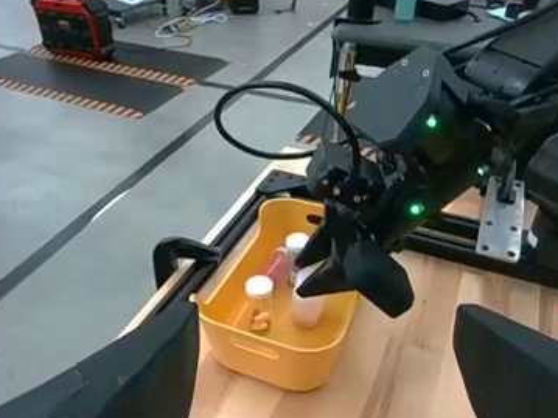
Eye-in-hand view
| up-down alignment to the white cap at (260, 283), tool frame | down 6 in |
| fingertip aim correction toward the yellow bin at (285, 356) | left 0 in; down 7 in |
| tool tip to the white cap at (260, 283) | 15 in |
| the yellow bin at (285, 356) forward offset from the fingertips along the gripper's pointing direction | 11 in |
